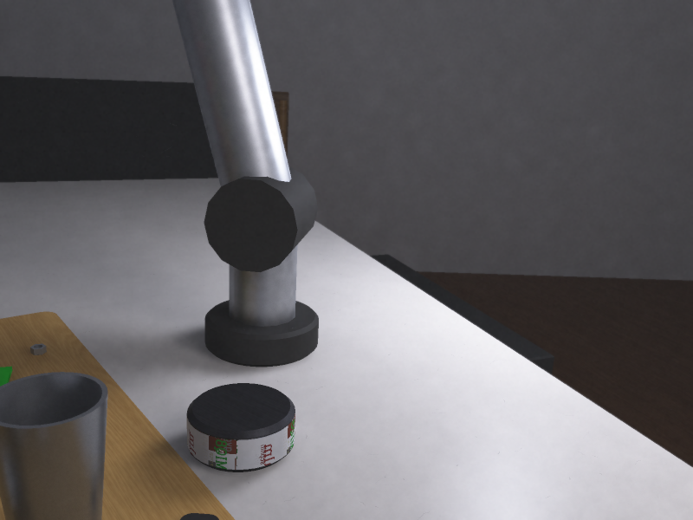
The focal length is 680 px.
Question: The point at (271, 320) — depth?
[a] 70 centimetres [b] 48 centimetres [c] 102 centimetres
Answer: a

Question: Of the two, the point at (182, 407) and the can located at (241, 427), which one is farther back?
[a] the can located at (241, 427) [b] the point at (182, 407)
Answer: b

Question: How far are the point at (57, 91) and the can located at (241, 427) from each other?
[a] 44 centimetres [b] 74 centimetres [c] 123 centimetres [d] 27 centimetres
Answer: c

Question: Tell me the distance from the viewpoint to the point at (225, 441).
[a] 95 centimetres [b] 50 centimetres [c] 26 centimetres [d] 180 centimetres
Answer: b

